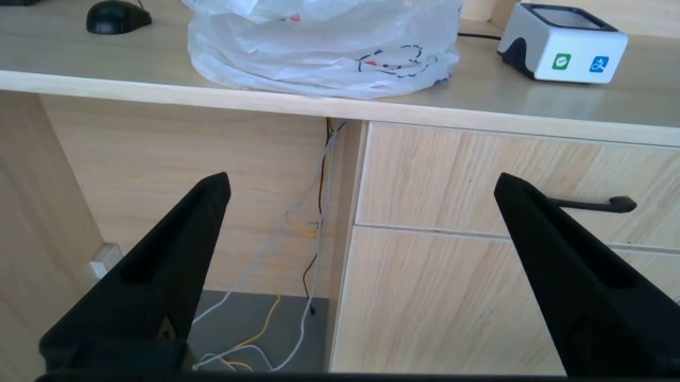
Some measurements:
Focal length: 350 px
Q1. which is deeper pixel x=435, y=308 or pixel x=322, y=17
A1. Pixel x=435, y=308 is deeper.

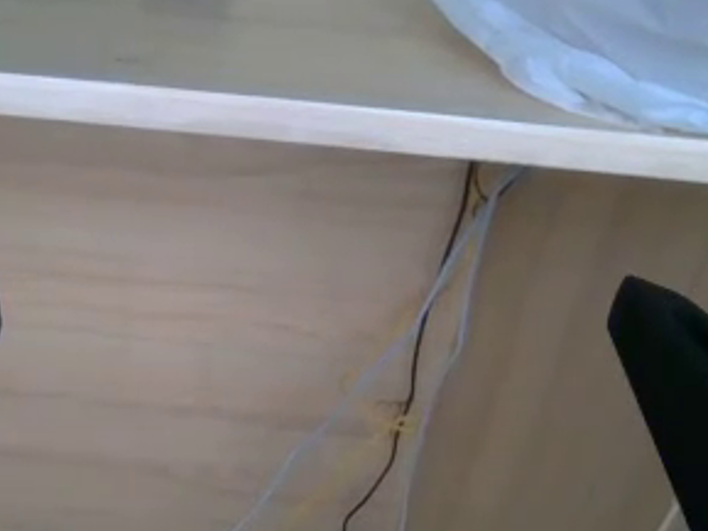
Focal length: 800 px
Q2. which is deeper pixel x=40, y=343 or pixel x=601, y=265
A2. Pixel x=40, y=343 is deeper.

